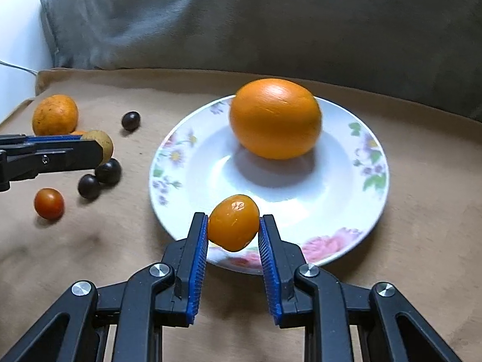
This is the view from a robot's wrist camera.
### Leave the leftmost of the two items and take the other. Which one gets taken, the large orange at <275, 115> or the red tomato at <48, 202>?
the large orange

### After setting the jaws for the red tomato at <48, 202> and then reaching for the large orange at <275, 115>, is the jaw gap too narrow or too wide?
too narrow

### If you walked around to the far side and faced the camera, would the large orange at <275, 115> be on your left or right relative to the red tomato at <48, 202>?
left

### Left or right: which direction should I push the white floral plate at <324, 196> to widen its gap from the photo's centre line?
right

